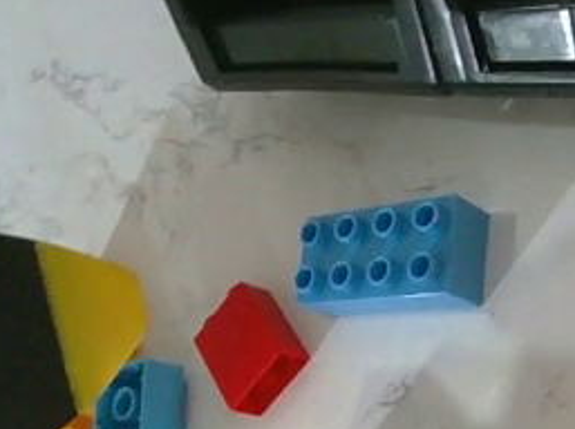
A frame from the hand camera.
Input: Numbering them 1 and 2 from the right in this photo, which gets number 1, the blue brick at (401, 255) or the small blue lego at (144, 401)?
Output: the blue brick
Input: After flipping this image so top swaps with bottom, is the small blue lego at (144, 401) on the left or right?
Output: left
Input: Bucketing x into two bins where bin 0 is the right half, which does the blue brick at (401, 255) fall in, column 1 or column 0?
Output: column 0
